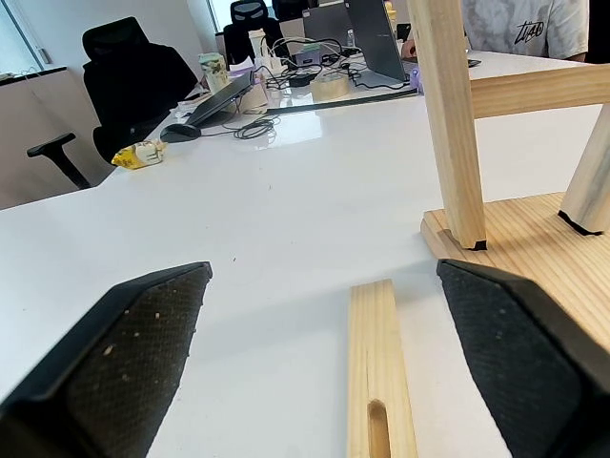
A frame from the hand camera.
Which would the camera see as farther away: the surface at (340, 235) or the surface at (311, 300)? Reply in plain English.
The surface at (340, 235) lies farther out.
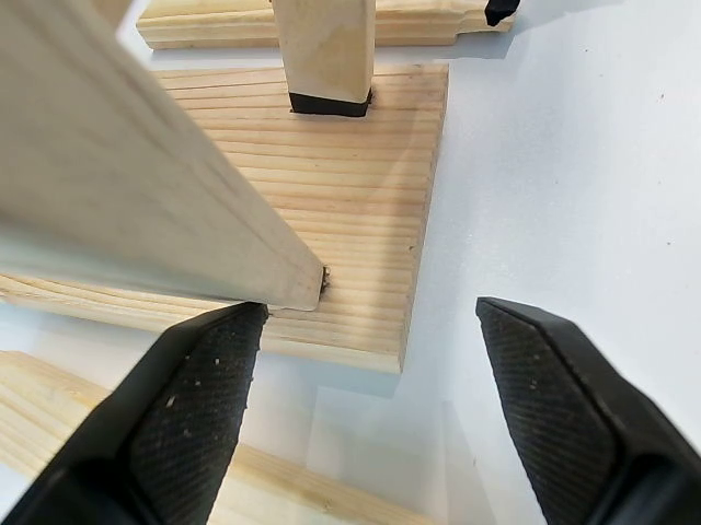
Which would the camera see as farther away: the surface at (303, 462) or the surface at (612, 60)? Reply in plain English.
The surface at (612, 60) lies farther out.
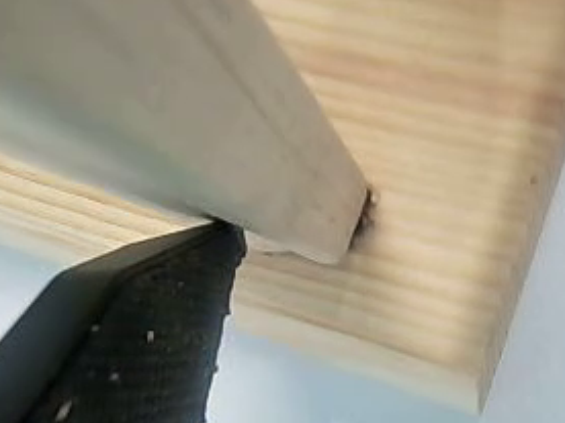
Which would the camera see as farther away: the surface at (344, 160) or the surface at (281, 70)? Reply in plain English.
The surface at (344, 160) lies farther out.
